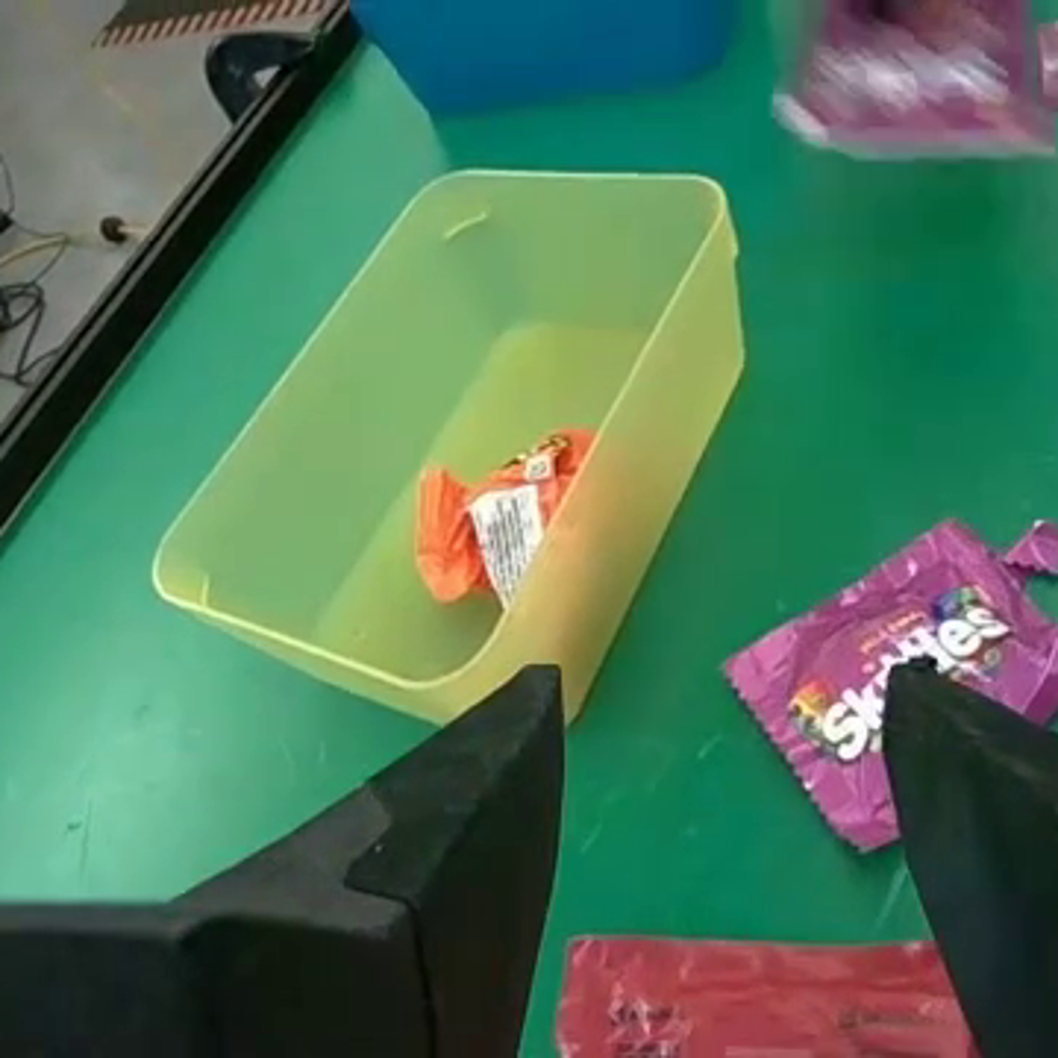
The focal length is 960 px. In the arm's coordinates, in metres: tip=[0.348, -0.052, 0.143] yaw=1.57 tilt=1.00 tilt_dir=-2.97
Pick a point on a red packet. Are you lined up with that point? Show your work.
Red packet: at (662, 997)
Where the gripper would land if lowered vertically: (846, 971)
Offset right in the picture: about -0.045 m
Offset up in the picture: about -0.003 m
Picture right, in the arm's axes = (cos(yaw), sin(yaw)) = (cos(1.57), sin(1.57)) = (0.001, 1.000)
Picture up, in the arm's axes = (-sin(yaw), cos(yaw)) = (-1.000, 0.001)
Move = offset right * picture right + offset up * picture up = -0.045 * (0.001, 1.000) + (-0.003) * (-1.000, 0.001) = (0.003, -0.045) m
New position = tip + move = (0.348, -0.052) + (0.003, -0.045) = (0.351, -0.097) m
Distance to move = sqrt(0.003^2 + (-0.045)^2) = 0.045 m
Lined up (within 0.02 m)? 0.045 >= 0.02, so no
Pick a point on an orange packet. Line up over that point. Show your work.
Orange packet: at (486, 518)
Where the gripper would land if lowered vertically: (846, 971)
Offset right in the picture: about -0.089 m
Offset up in the picture: about 0.127 m
Picture right, in the arm's axes = (cos(yaw), sin(yaw)) = (cos(1.57), sin(1.57)) = (0.001, 1.000)
Picture up, in the arm's axes = (-sin(yaw), cos(yaw)) = (-1.000, 0.001)
Move = offset right * picture right + offset up * picture up = -0.089 * (0.001, 1.000) + 0.127 * (-1.000, 0.001) = (-0.127, -0.089) m
New position = tip + move = (0.348, -0.052) + (-0.127, -0.089) = (0.221, -0.141) m
Distance to move = sqrt((-0.127)^2 + (-0.089)^2) = 0.155 m
Lined up to begin with (within 0.02 m)? 0.155 >= 0.02, so no
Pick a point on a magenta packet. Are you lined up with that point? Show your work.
Magenta packet: at (915, 86)
Where the gripper would land if lowered vertically: (846, 971)
Offset right in the picture: about 0.060 m
Offset up in the picture: about 0.241 m
Picture right, in the arm's axes = (cos(yaw), sin(yaw)) = (cos(1.57), sin(1.57)) = (0.001, 1.000)
Picture up, in the arm's axes = (-sin(yaw), cos(yaw)) = (-1.000, 0.001)
Move = offset right * picture right + offset up * picture up = 0.060 * (0.001, 1.000) + 0.241 * (-1.000, 0.001) = (-0.241, 0.060) m
New position = tip + move = (0.348, -0.052) + (-0.241, 0.060) = (0.107, 0.008) m
Distance to move = sqrt((-0.241)^2 + 0.060^2) = 0.248 m
Lined up (within 0.02 m)? 0.248 >= 0.02, so no
